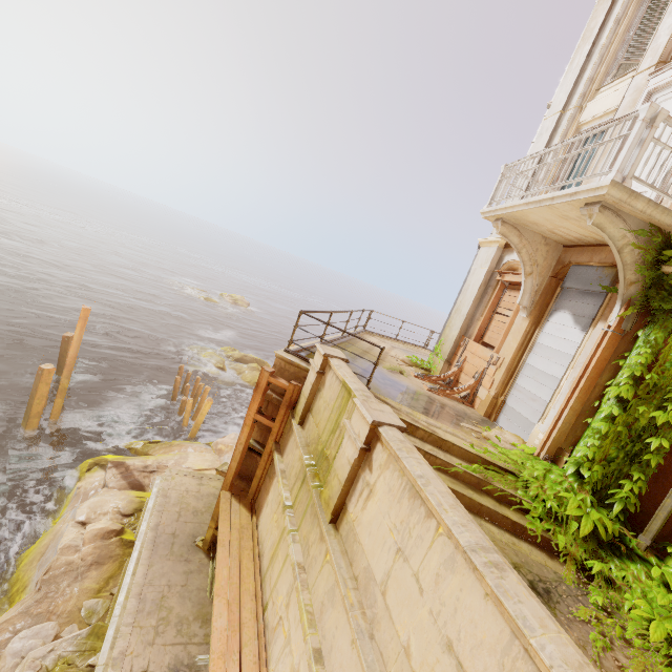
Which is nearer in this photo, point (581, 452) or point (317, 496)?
point (317, 496)

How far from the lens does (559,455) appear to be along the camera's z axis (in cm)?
620

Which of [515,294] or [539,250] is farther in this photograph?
[515,294]

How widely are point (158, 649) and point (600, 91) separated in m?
16.0

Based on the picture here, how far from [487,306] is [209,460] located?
11993 mm

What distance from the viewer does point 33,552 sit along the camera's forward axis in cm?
895

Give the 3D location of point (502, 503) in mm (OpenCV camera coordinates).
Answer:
(2674, 2691, 5398)

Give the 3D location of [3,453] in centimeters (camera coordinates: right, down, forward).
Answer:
(-1277, 450, 1291)

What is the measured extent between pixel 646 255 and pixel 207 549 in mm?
10516

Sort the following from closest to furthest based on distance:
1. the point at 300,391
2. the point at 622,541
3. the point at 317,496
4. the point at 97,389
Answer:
the point at 317,496 → the point at 622,541 → the point at 300,391 → the point at 97,389

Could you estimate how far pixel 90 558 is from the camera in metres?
8.20

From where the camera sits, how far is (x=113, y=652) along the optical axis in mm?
5633

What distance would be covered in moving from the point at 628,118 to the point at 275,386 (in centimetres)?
762

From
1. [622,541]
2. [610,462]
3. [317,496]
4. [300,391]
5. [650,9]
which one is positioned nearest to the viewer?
[317,496]

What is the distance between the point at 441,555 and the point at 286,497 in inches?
141

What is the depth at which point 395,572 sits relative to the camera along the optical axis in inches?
123

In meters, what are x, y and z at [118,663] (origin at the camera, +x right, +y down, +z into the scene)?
(-3.58, 5.38, 5.53)

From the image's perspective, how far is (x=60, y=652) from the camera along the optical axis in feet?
20.9

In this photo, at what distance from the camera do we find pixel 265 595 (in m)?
5.54

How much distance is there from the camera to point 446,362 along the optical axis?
10938 mm

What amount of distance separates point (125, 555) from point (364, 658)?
8351 mm

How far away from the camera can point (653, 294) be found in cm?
543

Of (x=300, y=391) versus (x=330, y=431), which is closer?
(x=330, y=431)
